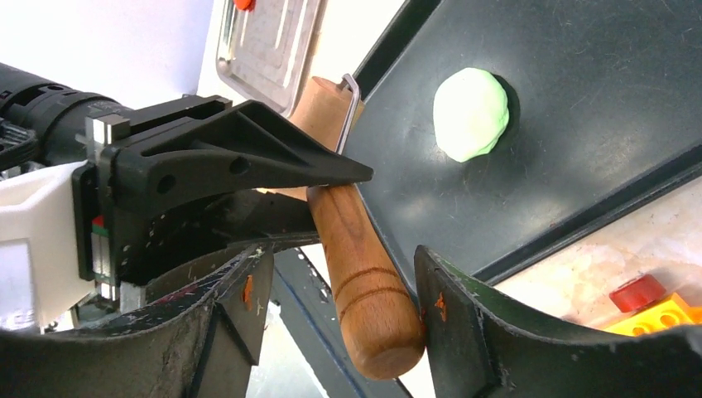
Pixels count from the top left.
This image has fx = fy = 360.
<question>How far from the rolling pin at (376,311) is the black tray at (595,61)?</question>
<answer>9.2 in</answer>
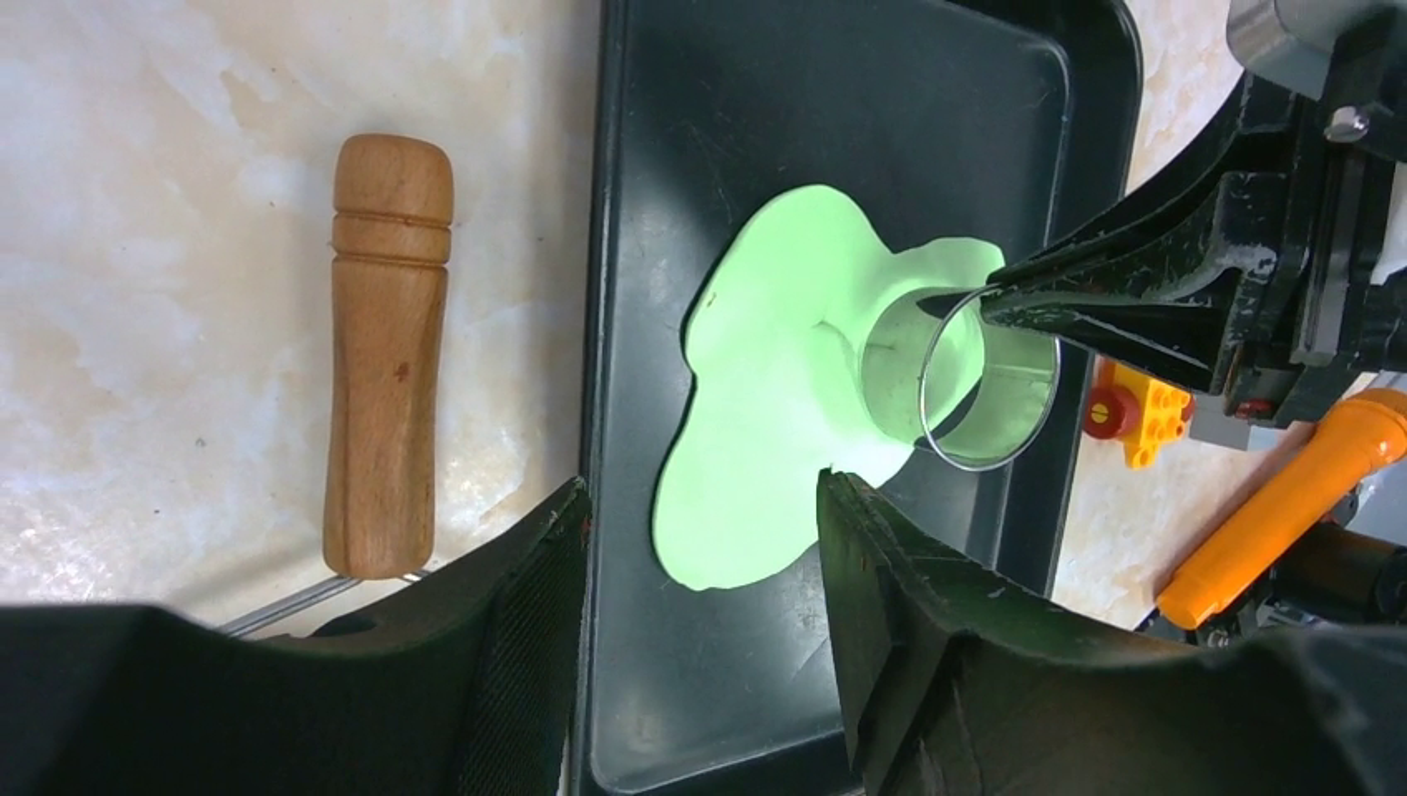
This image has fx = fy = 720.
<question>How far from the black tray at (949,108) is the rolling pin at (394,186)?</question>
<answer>8.5 in</answer>
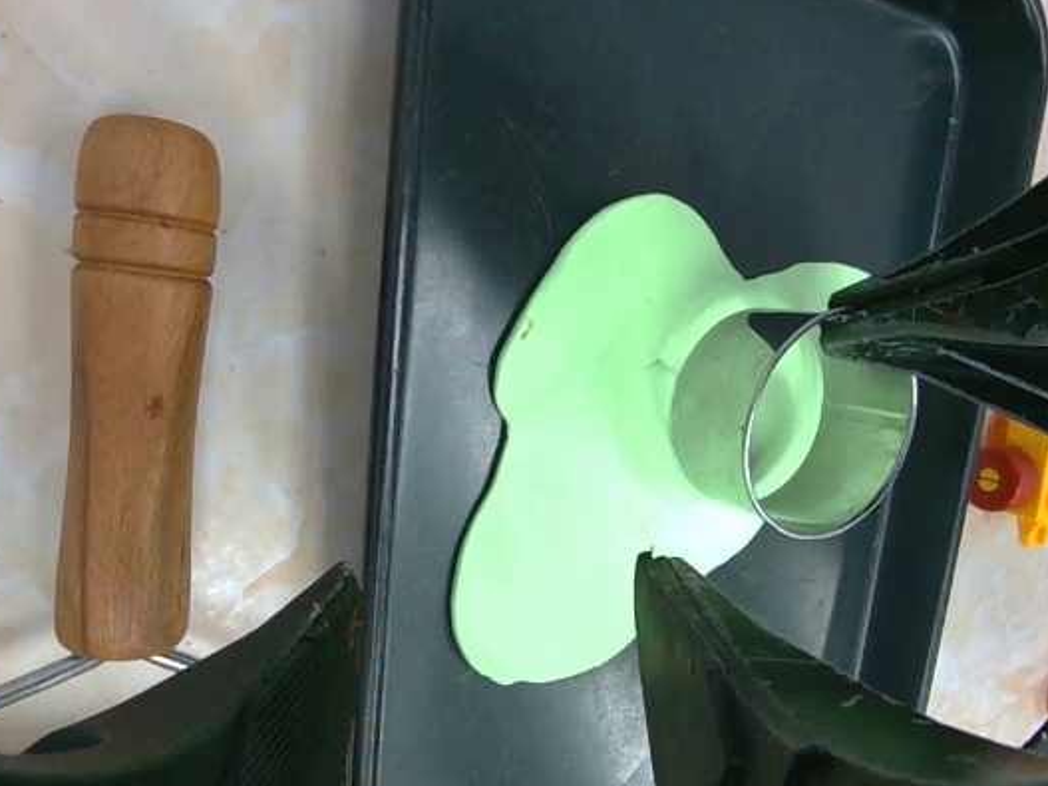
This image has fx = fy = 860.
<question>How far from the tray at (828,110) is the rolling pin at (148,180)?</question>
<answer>8.7 in</answer>
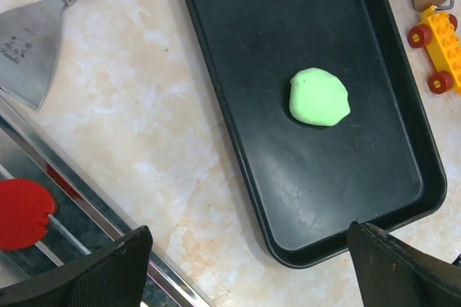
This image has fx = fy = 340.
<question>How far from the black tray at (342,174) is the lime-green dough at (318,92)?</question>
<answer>3.8 in</answer>
